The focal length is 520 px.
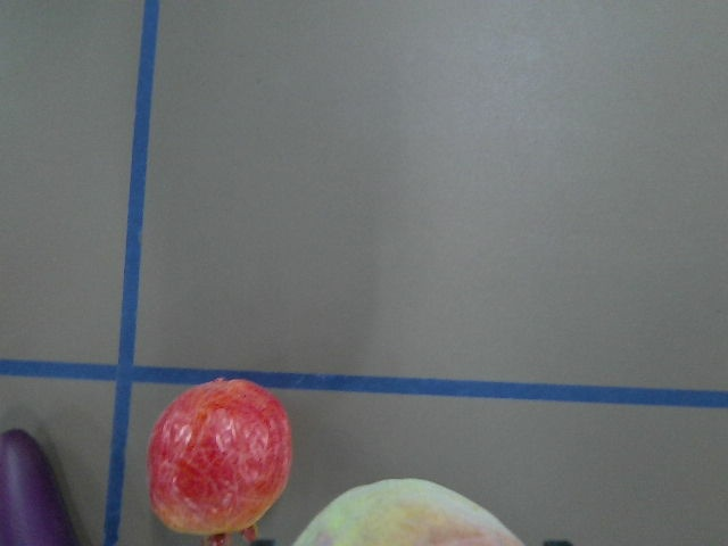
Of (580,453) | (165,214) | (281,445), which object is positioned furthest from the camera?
(165,214)

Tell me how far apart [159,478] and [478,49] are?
1.019 ft

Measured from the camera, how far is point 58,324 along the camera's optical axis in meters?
0.332

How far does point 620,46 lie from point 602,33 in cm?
1.4

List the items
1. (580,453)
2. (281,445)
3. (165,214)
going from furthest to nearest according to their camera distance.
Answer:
(165,214) → (580,453) → (281,445)

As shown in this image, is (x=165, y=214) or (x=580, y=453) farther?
(x=165, y=214)

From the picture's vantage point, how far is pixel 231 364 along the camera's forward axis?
0.326m

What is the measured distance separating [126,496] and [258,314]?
137 millimetres

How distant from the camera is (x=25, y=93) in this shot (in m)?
0.345

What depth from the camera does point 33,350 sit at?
33.1 centimetres

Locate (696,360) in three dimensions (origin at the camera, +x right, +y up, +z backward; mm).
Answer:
(201, -54, -317)

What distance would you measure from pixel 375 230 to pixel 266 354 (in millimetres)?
103

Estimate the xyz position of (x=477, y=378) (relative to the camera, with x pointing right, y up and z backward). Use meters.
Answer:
(0.069, -0.065, -0.320)

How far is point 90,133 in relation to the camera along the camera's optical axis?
1.120 feet

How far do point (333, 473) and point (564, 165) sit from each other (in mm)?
238

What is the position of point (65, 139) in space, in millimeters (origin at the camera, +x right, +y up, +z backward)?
(-195, 86, -342)

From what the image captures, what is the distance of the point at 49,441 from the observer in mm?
326

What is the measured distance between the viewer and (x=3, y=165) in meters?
0.342

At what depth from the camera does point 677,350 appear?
12.50 inches

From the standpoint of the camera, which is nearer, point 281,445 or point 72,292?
point 281,445

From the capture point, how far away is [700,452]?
31.2 centimetres

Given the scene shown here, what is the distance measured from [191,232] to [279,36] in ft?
0.458
